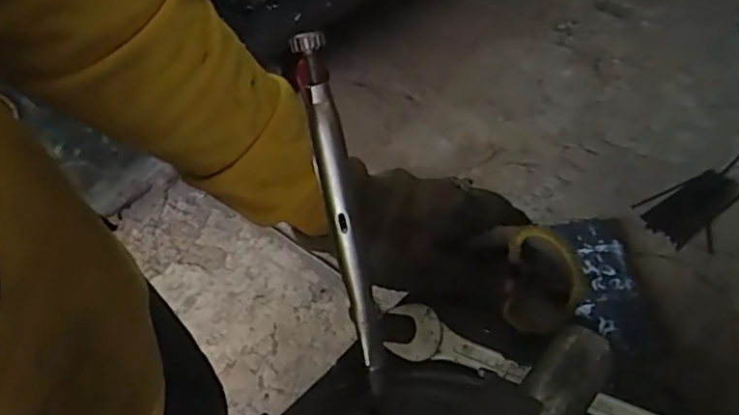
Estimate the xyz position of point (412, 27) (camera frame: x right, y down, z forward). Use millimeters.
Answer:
(136, -577, 1983)

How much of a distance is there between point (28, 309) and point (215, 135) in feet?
0.435

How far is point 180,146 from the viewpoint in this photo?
33.4 centimetres

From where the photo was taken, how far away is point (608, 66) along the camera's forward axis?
6.347ft

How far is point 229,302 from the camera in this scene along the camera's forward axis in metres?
1.396

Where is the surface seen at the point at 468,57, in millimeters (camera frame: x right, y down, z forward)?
(312, -475, 1959)

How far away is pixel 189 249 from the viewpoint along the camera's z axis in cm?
149.5

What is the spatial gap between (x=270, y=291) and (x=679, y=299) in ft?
2.977

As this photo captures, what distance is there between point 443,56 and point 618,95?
53.9 centimetres

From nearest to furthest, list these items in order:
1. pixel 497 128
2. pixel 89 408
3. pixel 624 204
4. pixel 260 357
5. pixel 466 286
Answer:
pixel 89 408, pixel 466 286, pixel 260 357, pixel 624 204, pixel 497 128

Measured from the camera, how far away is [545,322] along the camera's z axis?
14.68 inches

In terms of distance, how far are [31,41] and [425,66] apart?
1.741 m

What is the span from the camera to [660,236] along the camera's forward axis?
1471 millimetres

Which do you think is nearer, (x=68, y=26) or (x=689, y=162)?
(x=68, y=26)

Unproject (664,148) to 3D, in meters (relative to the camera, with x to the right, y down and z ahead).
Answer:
(0.775, -0.156, 1.634)

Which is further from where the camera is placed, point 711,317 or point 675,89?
point 675,89

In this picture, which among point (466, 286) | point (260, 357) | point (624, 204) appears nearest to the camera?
point (466, 286)

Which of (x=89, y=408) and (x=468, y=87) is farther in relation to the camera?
(x=468, y=87)

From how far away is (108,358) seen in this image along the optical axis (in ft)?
0.922

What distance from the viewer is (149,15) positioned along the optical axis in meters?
0.295

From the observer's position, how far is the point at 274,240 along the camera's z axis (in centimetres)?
150.2

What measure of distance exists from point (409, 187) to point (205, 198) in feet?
4.179

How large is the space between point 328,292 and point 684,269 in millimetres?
795
